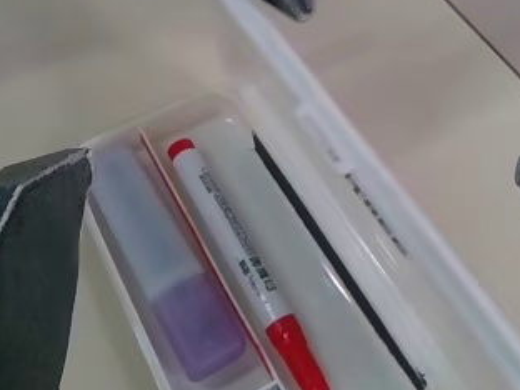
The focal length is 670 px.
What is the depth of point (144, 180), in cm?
29.6
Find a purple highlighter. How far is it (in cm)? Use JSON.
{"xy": [195, 317], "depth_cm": 25.4}
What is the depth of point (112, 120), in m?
0.321
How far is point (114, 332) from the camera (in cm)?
26.1
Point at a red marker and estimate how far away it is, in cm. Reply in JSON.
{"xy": [215, 209], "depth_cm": 28.9}
